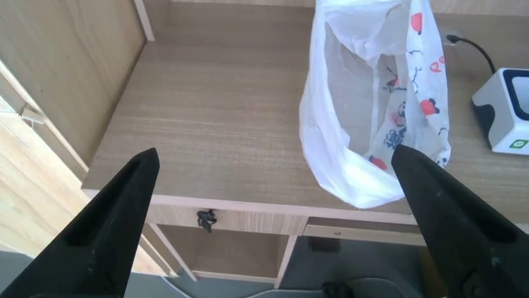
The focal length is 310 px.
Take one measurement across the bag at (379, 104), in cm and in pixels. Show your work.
Physical span: about 19.4 cm
Edges: (300, 104), (448, 104)
Span in pixels = 448 - 300 = 148 px
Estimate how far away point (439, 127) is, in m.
0.372
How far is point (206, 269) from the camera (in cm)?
90.0
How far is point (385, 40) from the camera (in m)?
0.490
